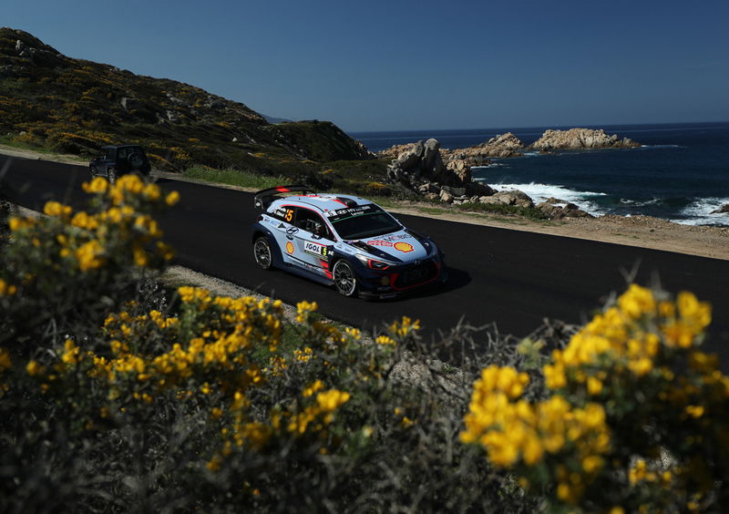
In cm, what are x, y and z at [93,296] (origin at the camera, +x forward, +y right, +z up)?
(239, -133, -19)

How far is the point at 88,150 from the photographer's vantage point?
32062 millimetres

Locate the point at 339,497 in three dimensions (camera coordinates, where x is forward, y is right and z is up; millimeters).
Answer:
(3016, -155, -1484)

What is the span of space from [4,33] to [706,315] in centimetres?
8415

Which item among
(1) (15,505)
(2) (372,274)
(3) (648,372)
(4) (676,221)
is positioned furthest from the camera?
(4) (676,221)

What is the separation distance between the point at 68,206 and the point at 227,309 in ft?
4.21

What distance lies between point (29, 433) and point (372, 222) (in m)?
7.59

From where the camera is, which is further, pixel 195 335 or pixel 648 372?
pixel 195 335

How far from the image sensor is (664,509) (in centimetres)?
226

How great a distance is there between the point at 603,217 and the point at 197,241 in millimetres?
14905

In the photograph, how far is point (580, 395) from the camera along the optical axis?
1.94m

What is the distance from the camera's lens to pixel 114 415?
265 cm

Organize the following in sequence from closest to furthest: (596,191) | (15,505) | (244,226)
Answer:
(15,505), (244,226), (596,191)

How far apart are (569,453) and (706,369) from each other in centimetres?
71

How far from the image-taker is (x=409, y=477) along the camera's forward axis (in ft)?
9.75

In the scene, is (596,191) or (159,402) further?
(596,191)

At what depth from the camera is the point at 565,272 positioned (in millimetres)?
10242

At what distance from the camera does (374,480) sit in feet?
9.64

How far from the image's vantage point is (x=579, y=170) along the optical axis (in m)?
70.4

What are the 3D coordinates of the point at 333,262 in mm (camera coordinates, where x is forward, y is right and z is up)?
(9133, -588, -94)

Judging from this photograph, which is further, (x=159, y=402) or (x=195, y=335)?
(x=159, y=402)

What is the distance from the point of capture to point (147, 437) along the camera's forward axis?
409 centimetres

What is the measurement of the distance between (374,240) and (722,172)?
6789 cm
